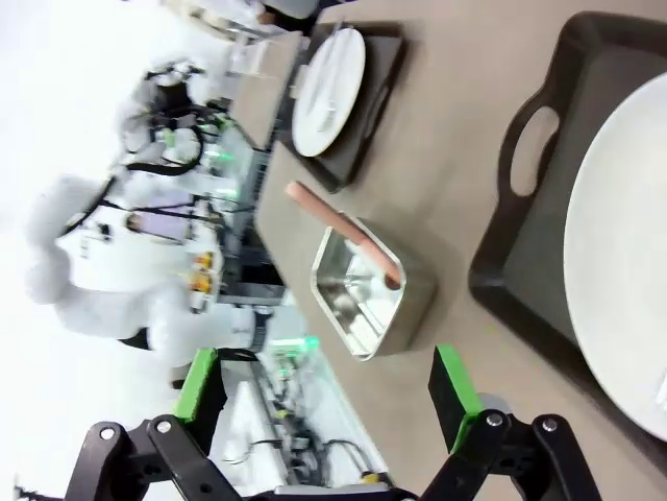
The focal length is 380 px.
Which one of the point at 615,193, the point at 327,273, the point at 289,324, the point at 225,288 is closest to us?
the point at 615,193

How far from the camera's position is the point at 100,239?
3.02 meters

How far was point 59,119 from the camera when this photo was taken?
3033mm

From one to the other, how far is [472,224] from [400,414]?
9.27 inches

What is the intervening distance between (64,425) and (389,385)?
132.84 inches

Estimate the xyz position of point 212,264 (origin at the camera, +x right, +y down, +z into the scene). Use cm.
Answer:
(-71.5, 3.7, 213.1)

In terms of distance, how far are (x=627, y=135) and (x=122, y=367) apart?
3.45m

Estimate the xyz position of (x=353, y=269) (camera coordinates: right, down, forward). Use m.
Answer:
(0.028, 0.017, 0.544)

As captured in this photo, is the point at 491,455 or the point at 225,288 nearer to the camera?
the point at 491,455

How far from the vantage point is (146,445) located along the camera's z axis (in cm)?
8.6

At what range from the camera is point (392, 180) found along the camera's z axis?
495mm

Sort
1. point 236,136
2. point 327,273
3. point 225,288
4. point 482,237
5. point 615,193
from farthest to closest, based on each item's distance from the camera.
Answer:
point 236,136 > point 225,288 > point 327,273 > point 482,237 > point 615,193

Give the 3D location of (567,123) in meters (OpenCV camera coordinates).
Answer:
(0.205, -0.118, 0.274)

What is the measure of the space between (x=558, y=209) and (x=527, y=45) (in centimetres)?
17.9

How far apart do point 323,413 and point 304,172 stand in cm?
56.1

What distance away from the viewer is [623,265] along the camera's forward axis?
0.721ft

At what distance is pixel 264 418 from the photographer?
113.3 cm

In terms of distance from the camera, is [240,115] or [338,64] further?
[240,115]

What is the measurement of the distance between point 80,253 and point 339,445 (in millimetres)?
3270

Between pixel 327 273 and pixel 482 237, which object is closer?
pixel 482 237

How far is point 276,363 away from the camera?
0.96m

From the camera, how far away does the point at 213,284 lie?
82.78 inches

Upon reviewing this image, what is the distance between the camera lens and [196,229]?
270.0 cm
